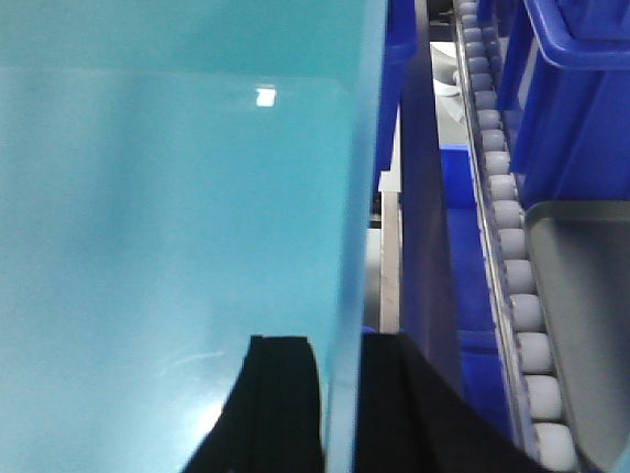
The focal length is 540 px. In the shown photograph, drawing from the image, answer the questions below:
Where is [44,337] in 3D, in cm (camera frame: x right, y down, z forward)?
(-9.9, 3.7, 20.3)

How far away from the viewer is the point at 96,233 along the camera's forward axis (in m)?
0.203

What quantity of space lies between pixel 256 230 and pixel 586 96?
32.4cm

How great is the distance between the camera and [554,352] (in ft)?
1.318

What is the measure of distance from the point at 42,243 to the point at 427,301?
0.298 m

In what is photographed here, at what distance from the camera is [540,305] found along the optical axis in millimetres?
435

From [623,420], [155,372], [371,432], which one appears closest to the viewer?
[371,432]

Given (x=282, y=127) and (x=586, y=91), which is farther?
(x=586, y=91)

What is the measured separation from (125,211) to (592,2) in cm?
34.1

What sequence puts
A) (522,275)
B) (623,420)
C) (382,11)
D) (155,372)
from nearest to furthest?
(382,11)
(155,372)
(623,420)
(522,275)

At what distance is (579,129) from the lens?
0.437 metres

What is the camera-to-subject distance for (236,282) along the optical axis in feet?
0.677

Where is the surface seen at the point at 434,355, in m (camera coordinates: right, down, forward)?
(0.089, 0.088, 0.403)

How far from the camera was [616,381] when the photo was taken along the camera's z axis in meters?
0.383

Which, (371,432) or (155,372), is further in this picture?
(155,372)

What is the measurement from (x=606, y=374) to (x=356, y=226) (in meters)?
0.348

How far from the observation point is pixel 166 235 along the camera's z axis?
203 millimetres

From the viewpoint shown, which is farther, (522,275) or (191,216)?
(522,275)

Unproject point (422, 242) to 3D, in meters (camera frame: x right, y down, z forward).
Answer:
(0.093, 0.005, 0.468)

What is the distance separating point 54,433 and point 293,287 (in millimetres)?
101

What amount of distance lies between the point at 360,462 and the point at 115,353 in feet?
0.481

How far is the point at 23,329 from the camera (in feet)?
0.665

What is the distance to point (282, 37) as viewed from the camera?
217 mm
